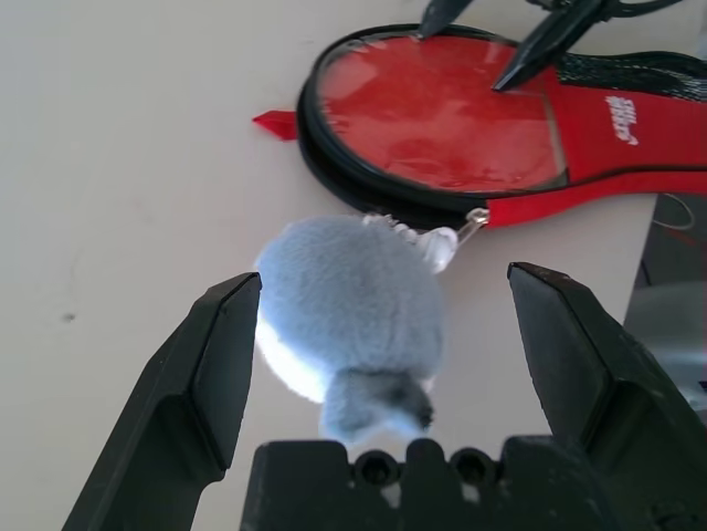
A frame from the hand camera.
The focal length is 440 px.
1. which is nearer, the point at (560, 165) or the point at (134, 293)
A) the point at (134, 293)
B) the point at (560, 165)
A
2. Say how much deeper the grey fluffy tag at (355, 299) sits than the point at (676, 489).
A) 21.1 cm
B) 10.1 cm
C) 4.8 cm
B
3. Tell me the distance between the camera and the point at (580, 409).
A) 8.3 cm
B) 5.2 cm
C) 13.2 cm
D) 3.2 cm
A
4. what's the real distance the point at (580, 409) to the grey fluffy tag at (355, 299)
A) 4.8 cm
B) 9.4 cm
B
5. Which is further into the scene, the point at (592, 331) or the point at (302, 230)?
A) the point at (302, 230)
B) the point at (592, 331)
A
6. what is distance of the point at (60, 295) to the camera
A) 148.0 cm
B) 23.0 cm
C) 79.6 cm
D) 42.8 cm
B
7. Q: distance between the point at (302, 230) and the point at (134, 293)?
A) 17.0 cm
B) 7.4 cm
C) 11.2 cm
C
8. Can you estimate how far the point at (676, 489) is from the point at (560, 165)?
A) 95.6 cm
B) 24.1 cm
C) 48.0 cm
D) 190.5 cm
B
